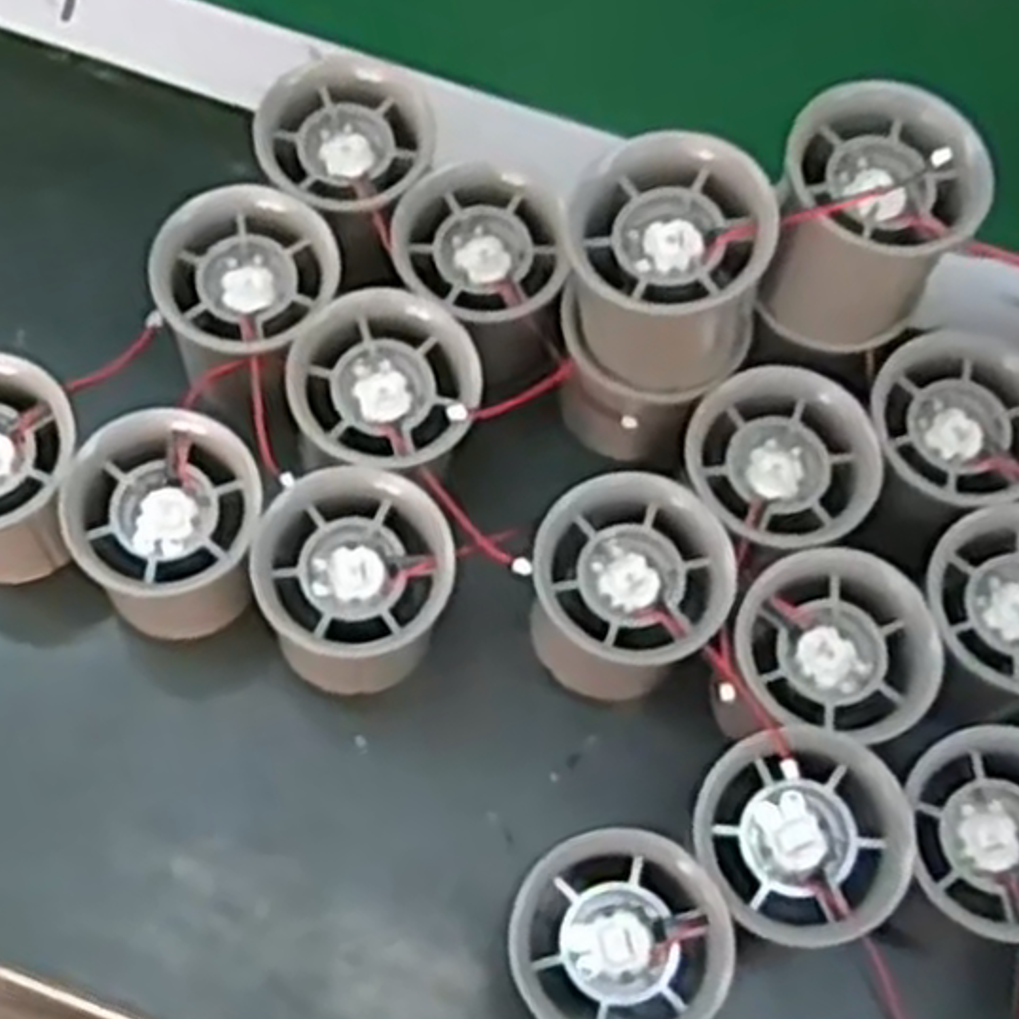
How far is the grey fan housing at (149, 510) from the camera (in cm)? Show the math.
Edge pixels: (165, 407), (165, 642)
True size ≈ 7.1 cm
Size in the image = 642 - 407 = 235 px
Focal length ≈ 1440 px
Distance from the camera = focal length * true size / size in the image = 1440 * 7.1 / 235 = 43.5 cm
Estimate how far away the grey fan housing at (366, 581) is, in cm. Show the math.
Edge pixels: (352, 466), (352, 696)
True size ≈ 6.9 cm
Size in the image = 696 - 466 = 230 px
Distance from the camera = focal length * true size / size in the image = 1440 * 6.9 / 230 = 43.2 cm
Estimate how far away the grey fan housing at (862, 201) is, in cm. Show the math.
Edge pixels: (866, 79), (866, 351)
True size ≈ 8.0 cm
Size in the image = 351 - 79 = 272 px
Distance from the camera = focal length * true size / size in the image = 1440 * 8.0 / 272 = 42.4 cm
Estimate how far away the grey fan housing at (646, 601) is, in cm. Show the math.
Edge pixels: (632, 471), (632, 701)
True size ≈ 6.9 cm
Size in the image = 701 - 471 = 230 px
Distance from the camera = focal length * true size / size in the image = 1440 * 6.9 / 230 = 43.2 cm
